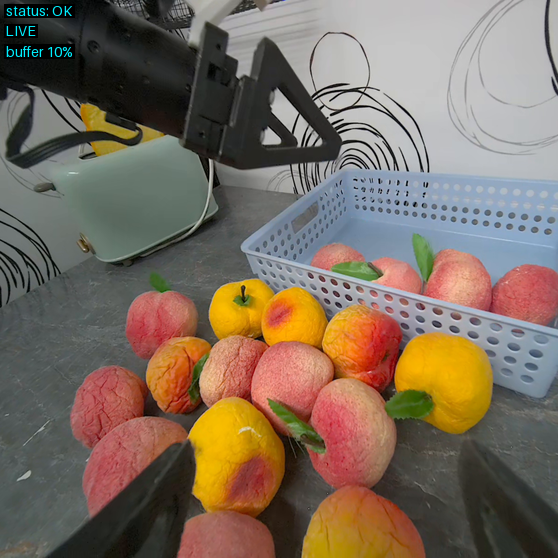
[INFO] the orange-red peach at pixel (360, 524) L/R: right
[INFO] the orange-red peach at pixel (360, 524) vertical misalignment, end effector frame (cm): down 9
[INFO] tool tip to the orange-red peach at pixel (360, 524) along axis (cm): 3
